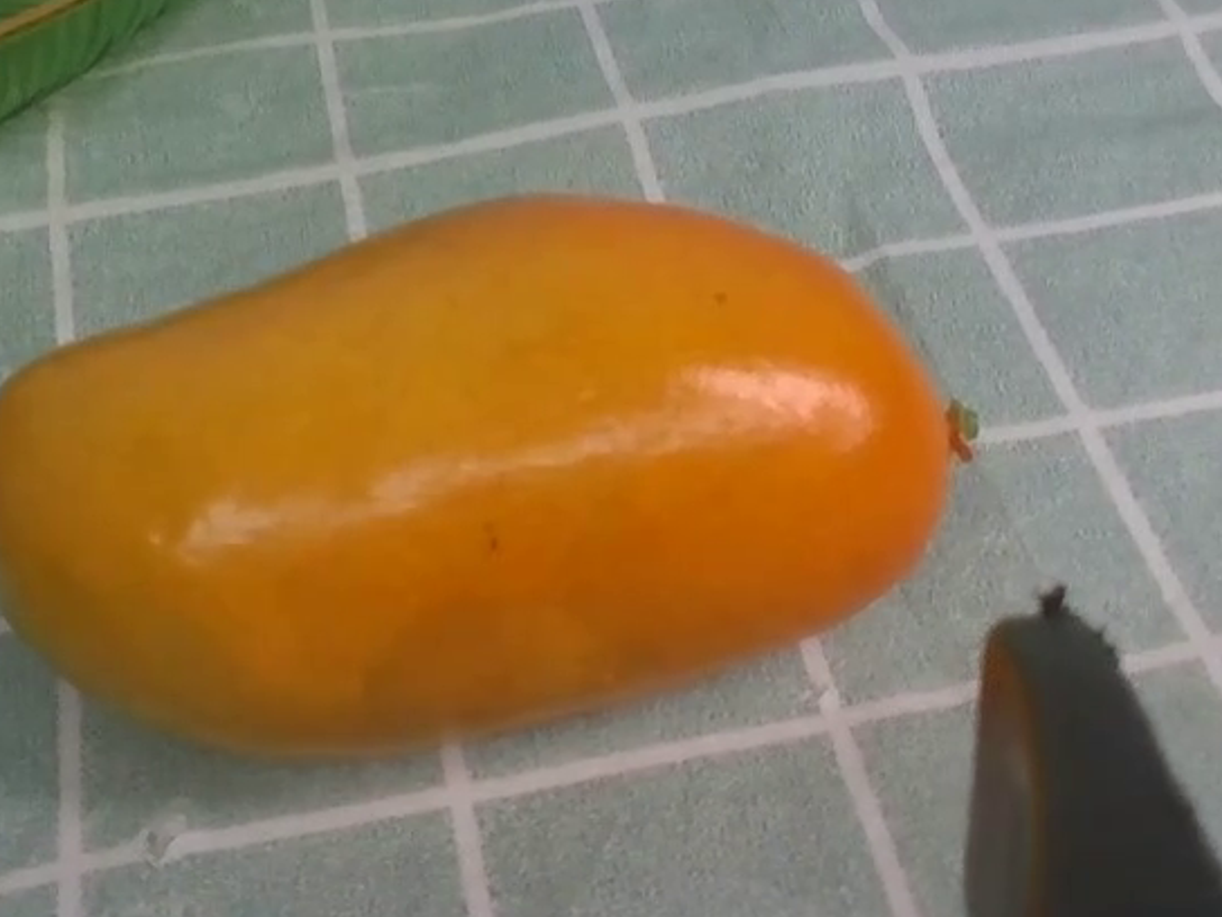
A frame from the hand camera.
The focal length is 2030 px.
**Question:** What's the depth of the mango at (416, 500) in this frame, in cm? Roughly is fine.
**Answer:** The depth is 23cm.

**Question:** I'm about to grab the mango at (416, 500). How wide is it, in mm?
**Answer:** Somewhere near 62mm.

